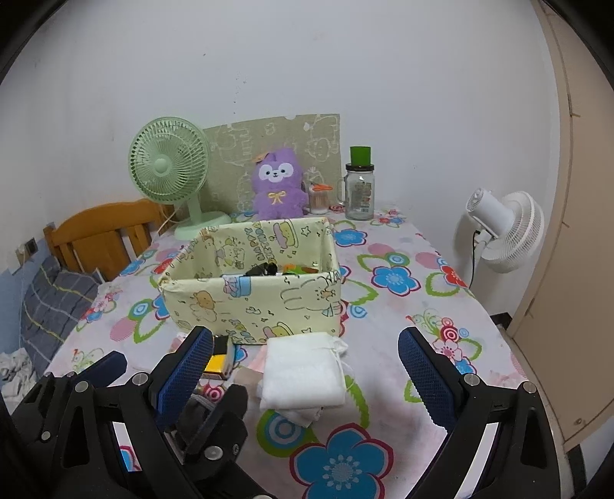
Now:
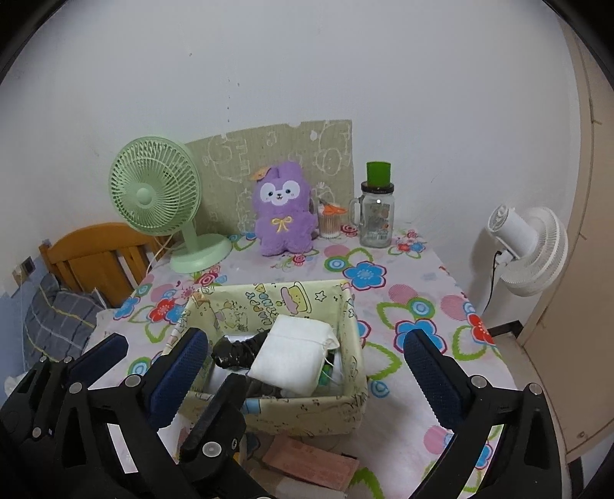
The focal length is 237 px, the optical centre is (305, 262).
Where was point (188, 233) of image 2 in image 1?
[193, 207]
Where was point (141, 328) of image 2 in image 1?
[145, 279]
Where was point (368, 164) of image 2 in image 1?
[352, 148]
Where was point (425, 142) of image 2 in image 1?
[405, 133]
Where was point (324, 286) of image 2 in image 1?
[308, 222]
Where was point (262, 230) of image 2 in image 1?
[259, 203]
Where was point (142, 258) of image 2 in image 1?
[146, 235]
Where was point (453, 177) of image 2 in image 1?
[431, 165]
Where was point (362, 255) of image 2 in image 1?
[346, 225]
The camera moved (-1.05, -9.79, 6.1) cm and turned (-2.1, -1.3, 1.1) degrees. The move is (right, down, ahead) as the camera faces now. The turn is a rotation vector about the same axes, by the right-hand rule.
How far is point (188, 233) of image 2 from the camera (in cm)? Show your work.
Same point in image 1: (193, 207)
Lens distortion: too large to triangulate
Estimated depth ≈ 51.9 cm
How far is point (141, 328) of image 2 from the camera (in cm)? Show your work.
Same point in image 1: (145, 279)
Lens distortion: too large to triangulate
Estimated depth ≈ 35.4 cm
